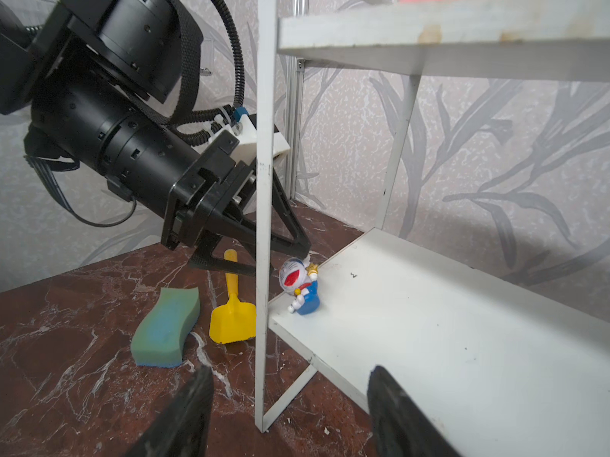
Is the green sponge's pixel column index in the image higher than the figurine's?
A) no
B) yes
A
In 'the figurine is ___ the camera than the yellow shovel', which phrase, farther from or closer to, would make the sentence right?
A) farther from
B) closer to
B
Suppose someone exchanges the positions of the figurine and the green sponge; where would the figurine sit relative to the green sponge in the photo, right or left?
A) right
B) left
B
If the arm jogs its gripper a bit to the right in the camera image, does that move it away from or toward the yellow shovel?
A) toward
B) away from
B
At a constant speed, which of the yellow shovel or the figurine would the camera reach sooner if heading straight for it?
A) the figurine
B) the yellow shovel
A
